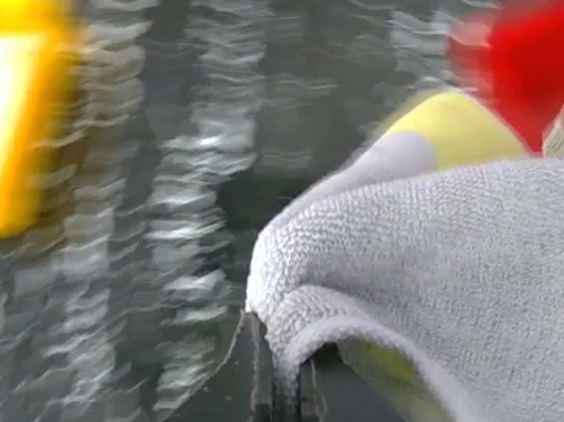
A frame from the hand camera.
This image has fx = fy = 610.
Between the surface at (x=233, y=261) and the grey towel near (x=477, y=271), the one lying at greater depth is the surface at (x=233, y=261).
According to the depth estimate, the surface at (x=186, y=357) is 0.522m from the camera.
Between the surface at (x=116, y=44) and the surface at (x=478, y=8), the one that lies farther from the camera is the surface at (x=116, y=44).
